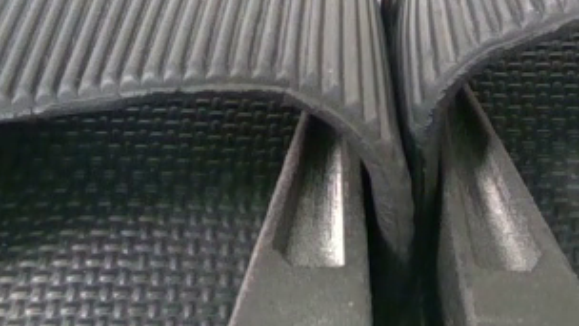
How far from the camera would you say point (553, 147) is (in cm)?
10.7

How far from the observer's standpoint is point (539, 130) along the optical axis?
10.9cm

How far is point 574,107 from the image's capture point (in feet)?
0.365

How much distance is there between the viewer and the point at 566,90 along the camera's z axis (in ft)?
0.369
